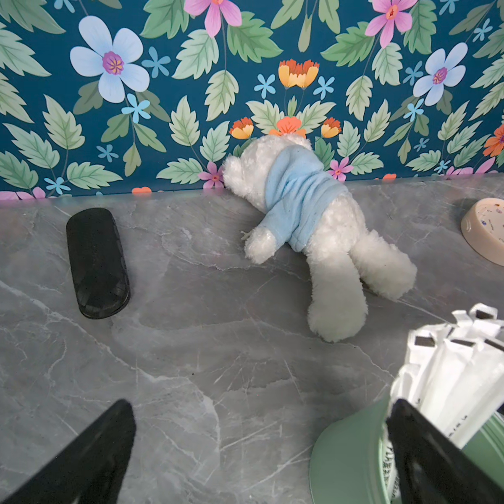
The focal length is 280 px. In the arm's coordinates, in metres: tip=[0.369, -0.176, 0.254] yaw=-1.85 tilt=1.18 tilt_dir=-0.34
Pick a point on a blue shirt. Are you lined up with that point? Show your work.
Blue shirt: pixel (313, 218)
Going straight down, the gripper lands at: (233, 476)
Error right in the image ≈ 0.082 m
Error up in the image ≈ 0.245 m
Image right, in the arm's axes = (cos(yaw), sin(yaw)) = (cos(-1.85), sin(-1.85)) = (-0.276, -0.961)
Image up, in the arm's axes = (-sin(yaw), cos(yaw)) = (0.961, -0.276)
Move = error right · image right + error up · image up = 0.082 · (-0.276, -0.961) + 0.245 · (0.961, -0.276) = (0.213, -0.146) m
New position = tip + move = (0.369, -0.176) + (0.213, -0.146) = (0.582, -0.322) m
Length of the move = √(0.213² + (-0.146)²) = 0.258 m
Lined up (within 0.02 m)? 0.258 ≥ 0.02, so no
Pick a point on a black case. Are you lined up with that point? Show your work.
Black case: pixel (98, 261)
Going straight down, the gripper lands at: (233, 476)
Error right in the image ≈ -0.186 m
Error up in the image ≈ 0.203 m
Image right, in the arm's axes = (cos(yaw), sin(yaw)) = (cos(-1.85), sin(-1.85)) = (-0.276, -0.961)
Image up, in the arm's axes = (-sin(yaw), cos(yaw)) = (0.961, -0.276)
Move = error right · image right + error up · image up = -0.186 · (-0.276, -0.961) + 0.203 · (0.961, -0.276) = (0.246, 0.123) m
New position = tip + move = (0.369, -0.176) + (0.246, 0.123) = (0.615, -0.053) m
Length of the move = √(0.246² + 0.123²) = 0.275 m
Lined up (within 0.02 m)? 0.275 ≥ 0.02, so no
